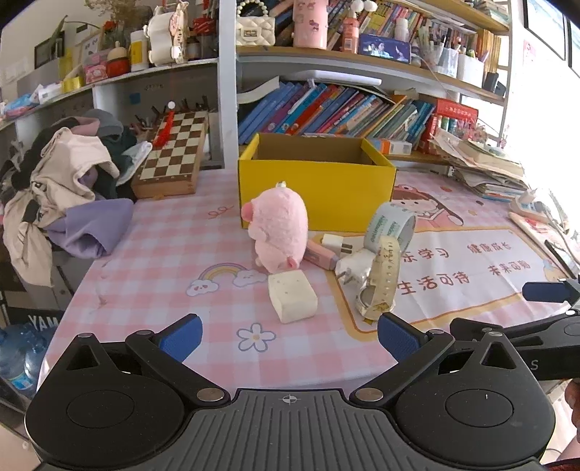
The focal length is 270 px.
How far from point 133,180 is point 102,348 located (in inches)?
21.93

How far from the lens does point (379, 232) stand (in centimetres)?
33.9

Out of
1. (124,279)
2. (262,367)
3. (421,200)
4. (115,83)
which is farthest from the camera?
(115,83)

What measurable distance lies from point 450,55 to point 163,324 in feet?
3.096

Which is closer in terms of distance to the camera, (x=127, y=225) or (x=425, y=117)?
(x=127, y=225)

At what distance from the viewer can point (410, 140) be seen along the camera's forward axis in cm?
78.9

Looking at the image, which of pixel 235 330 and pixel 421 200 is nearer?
pixel 235 330

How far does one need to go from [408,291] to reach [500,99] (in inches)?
34.62

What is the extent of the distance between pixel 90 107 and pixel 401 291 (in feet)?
3.744

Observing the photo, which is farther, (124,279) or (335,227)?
(335,227)

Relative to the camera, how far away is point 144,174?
1.704ft

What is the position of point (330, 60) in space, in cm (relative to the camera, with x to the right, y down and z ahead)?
(11.5, -55.7, 64.9)

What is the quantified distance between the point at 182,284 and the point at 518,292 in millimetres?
512

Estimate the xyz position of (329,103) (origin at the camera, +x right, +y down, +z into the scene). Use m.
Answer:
(0.111, -0.426, 0.700)

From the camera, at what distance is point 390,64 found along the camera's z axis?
1.920 ft

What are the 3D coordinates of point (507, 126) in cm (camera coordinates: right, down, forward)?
(78.4, -44.8, 66.9)

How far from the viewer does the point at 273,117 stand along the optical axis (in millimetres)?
709

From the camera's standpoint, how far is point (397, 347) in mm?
112

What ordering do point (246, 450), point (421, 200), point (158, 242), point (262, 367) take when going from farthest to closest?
point (421, 200), point (158, 242), point (262, 367), point (246, 450)

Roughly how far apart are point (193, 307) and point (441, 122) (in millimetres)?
1007

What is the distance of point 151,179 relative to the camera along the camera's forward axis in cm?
51.4

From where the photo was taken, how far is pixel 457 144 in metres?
0.707

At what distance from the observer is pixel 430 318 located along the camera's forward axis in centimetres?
29.1
